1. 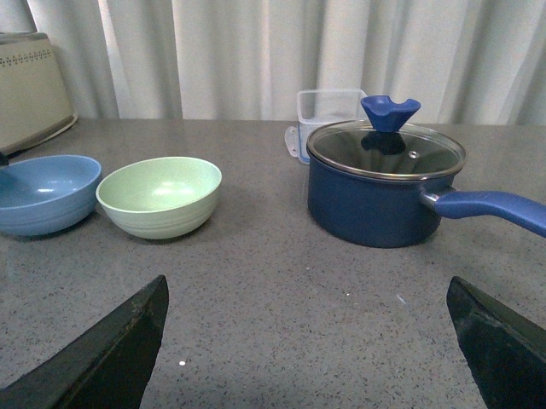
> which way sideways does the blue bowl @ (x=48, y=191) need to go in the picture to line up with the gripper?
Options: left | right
right
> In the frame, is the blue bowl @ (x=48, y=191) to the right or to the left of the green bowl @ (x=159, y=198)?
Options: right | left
left
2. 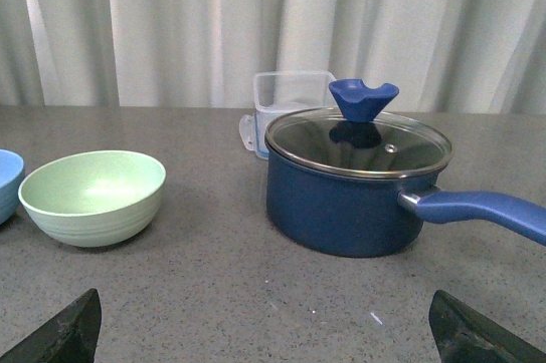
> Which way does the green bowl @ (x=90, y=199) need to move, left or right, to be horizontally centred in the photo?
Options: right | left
right
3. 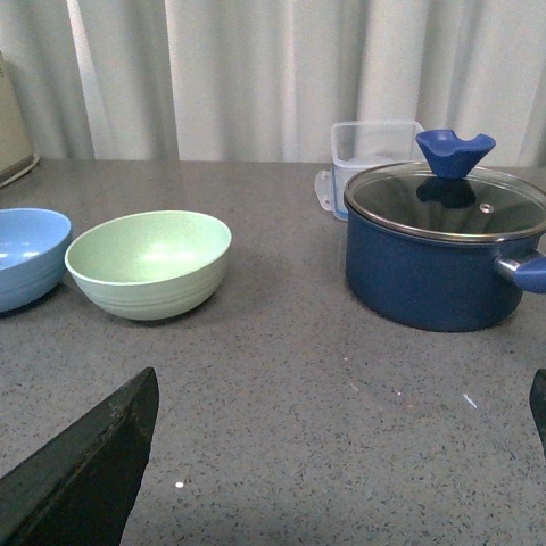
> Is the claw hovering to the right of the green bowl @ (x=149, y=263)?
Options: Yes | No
Yes
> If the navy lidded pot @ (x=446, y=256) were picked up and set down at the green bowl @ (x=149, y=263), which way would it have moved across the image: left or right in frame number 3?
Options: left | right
left
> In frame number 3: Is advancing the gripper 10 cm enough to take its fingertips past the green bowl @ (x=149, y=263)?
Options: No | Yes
No
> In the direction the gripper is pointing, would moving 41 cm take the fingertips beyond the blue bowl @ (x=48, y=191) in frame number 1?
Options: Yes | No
Yes
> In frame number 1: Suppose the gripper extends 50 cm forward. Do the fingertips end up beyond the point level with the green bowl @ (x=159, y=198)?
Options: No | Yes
Yes
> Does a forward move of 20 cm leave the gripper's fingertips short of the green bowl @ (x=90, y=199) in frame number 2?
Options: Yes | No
Yes
